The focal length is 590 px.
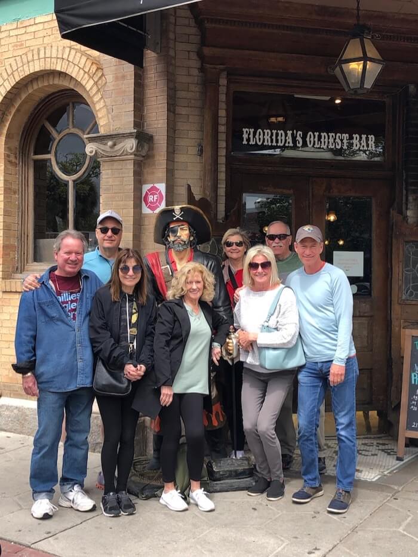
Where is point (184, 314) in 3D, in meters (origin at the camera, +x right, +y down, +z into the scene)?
(-0.18, 0.26, 4.24)

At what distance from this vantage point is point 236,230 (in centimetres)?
498

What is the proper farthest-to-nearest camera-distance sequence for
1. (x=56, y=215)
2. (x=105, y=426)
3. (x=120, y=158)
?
(x=56, y=215)
(x=120, y=158)
(x=105, y=426)

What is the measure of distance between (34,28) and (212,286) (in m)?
3.94

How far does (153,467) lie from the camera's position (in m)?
4.79

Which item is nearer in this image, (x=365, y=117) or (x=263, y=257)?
(x=263, y=257)

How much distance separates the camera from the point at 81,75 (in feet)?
20.1

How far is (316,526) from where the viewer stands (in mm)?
3924

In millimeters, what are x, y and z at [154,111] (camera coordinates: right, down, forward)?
(-533, -1624, 5754)

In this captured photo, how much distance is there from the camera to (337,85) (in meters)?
6.08

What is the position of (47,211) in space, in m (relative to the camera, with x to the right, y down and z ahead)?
(-1.88, -0.78, 6.86)

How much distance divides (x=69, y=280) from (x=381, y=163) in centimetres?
368

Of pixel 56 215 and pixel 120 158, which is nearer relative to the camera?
pixel 120 158

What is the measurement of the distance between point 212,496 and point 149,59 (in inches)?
160

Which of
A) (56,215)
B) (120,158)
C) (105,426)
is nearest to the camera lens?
(105,426)

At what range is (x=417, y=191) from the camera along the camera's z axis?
6.06 metres

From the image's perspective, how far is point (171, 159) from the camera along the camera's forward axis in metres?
5.76

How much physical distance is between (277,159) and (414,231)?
62.0 inches

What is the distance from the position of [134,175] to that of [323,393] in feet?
9.08

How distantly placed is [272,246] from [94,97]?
253cm

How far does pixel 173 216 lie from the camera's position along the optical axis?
4703 millimetres

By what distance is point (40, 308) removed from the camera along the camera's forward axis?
4.12 m

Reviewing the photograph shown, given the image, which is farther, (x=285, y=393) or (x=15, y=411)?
(x=15, y=411)
